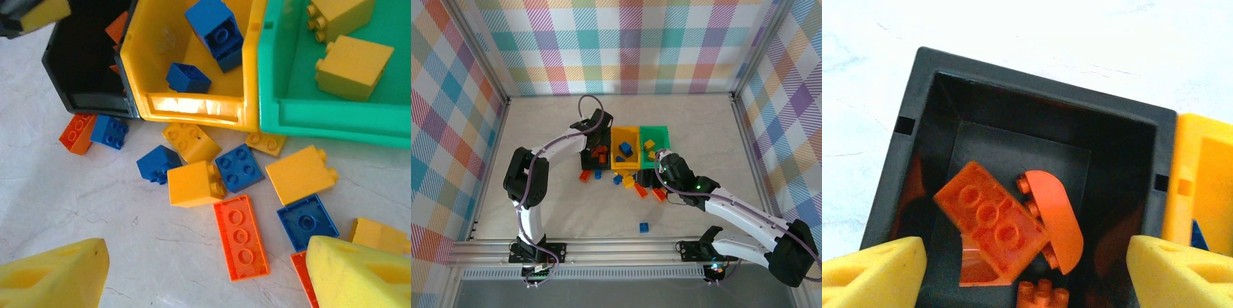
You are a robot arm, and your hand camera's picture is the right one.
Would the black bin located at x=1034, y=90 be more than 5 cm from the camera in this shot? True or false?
true
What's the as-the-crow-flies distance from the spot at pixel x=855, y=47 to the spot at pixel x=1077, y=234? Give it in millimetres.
~200 mm
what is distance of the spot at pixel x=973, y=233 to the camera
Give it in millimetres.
~133 mm
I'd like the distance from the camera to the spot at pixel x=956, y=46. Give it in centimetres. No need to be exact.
~19 cm
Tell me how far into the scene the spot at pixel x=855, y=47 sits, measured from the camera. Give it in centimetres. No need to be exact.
~18 cm
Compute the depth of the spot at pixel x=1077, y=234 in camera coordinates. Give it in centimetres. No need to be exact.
~15 cm
